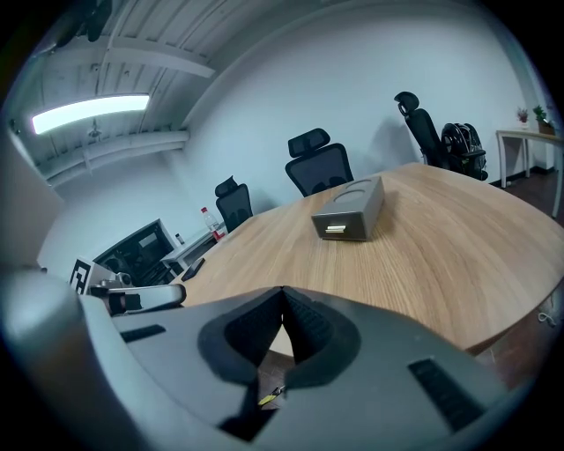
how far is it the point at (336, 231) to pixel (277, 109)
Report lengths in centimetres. 170.9
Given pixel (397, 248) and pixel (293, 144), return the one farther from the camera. pixel (293, 144)
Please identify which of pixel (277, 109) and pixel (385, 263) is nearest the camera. pixel (385, 263)
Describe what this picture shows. A wide-angle view past a grey gripper shows a wooden table with a grey box on it, with black office chairs behind it in a white-walled room.
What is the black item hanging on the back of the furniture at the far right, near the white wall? A black backpack
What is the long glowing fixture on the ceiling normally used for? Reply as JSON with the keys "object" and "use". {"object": "ceiling light", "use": "lighting up the room"}
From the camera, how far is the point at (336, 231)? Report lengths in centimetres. 26.0
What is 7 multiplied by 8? 7 multiplied by 8 is 56.
